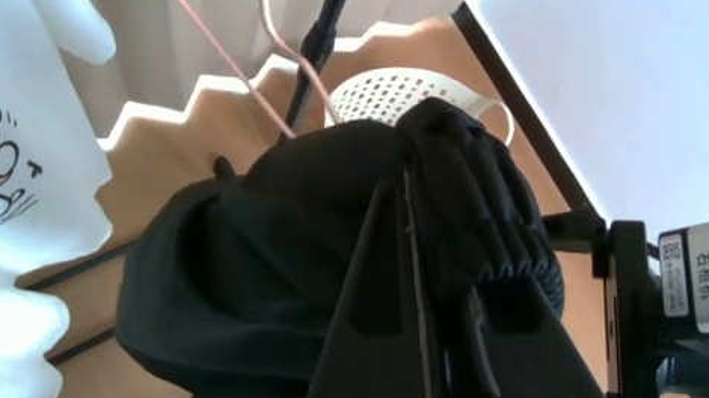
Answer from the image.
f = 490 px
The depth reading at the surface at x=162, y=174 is 1.29 m.
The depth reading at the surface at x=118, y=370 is 1.12 m.
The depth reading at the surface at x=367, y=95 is 1.29 m.
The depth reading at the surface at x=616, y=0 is 1.22 m.
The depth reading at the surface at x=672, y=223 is 1.35 m.
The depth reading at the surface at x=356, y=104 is 1.31 m.
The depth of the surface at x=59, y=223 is 0.70 m.
